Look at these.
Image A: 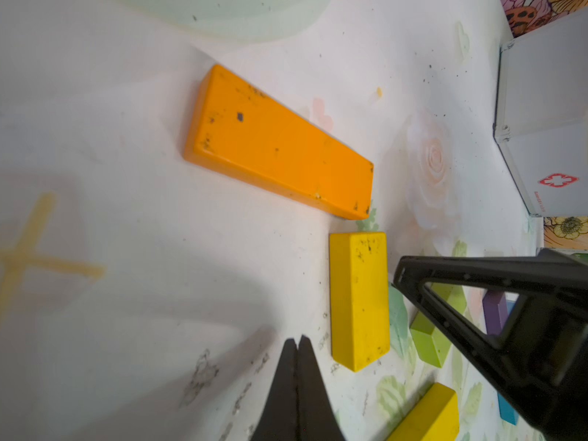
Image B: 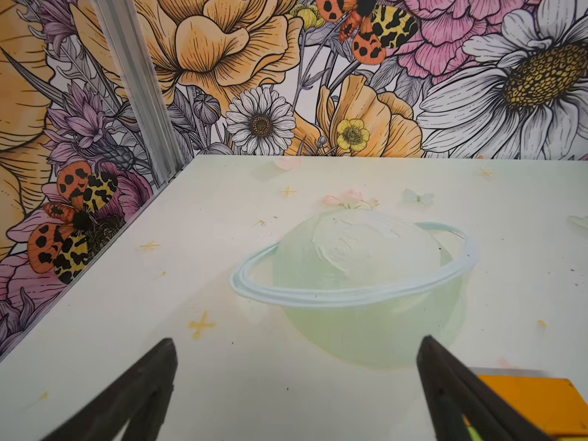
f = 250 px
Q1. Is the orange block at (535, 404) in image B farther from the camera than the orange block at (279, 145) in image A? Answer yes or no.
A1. yes

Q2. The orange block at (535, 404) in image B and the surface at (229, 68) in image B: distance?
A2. approx. 50.9 cm

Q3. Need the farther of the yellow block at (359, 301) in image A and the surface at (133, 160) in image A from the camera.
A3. the yellow block at (359, 301) in image A

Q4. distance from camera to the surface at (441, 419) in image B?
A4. approx. 8.3 cm

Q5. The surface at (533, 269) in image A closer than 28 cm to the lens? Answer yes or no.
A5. yes

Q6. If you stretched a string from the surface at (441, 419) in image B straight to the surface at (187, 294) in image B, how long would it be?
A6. approx. 22.5 cm

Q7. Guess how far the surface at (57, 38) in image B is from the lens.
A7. approx. 30.8 cm

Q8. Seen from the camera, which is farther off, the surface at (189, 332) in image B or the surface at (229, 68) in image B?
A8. the surface at (229, 68) in image B

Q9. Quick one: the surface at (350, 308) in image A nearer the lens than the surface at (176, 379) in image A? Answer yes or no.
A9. no

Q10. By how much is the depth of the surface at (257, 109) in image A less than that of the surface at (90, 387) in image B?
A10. 10.5 cm

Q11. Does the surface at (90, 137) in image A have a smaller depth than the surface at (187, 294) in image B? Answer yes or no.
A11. yes

